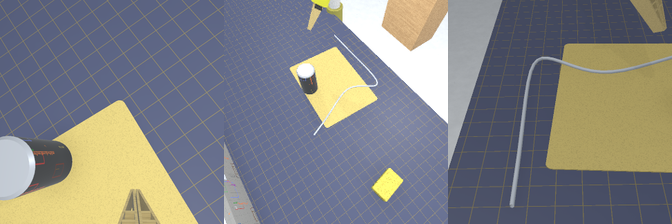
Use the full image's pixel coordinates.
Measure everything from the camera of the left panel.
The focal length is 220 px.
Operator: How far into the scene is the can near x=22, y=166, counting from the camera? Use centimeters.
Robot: 23.1 centimeters
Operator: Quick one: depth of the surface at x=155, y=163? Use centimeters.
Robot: 32.7 centimeters
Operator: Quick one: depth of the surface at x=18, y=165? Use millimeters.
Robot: 232 millimeters
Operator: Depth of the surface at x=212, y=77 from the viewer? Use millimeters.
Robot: 335 millimeters
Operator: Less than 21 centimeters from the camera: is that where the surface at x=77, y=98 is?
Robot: no
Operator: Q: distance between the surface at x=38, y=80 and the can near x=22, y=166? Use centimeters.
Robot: 18.9 centimeters
